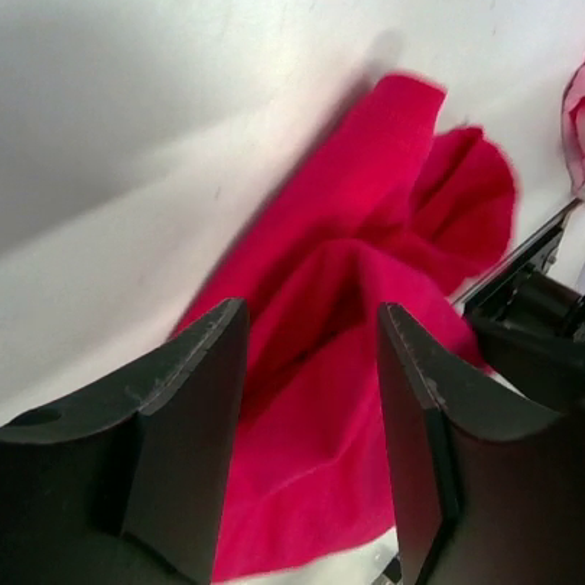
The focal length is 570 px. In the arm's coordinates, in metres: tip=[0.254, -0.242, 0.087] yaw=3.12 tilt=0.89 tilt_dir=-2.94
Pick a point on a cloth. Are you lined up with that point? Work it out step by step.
Cloth: pixel (395, 213)
Going straight down, the gripper lands at: (160, 214)
Error right in the image ≈ 0.098 m
Error up in the image ≈ -0.043 m
Image right, in the arm's axes = (cos(yaw), sin(yaw)) = (cos(3.12), sin(3.12)) = (-1.000, 0.022)
Image up, in the arm's axes = (-sin(yaw), cos(yaw)) = (-0.022, -1.000)
Move = error right × image right + error up × image up = 0.098 × (-1.000, 0.022) + (-0.043) × (-0.022, -1.000) = (-0.097, 0.045) m
Goal = tip + move = (0.254, -0.242) + (-0.097, 0.045) = (0.157, -0.197) m
Distance to move = √((-0.097)² + 0.045²) = 0.107 m
Lined up (within 0.02 m)? 0.107 ≥ 0.02, so no
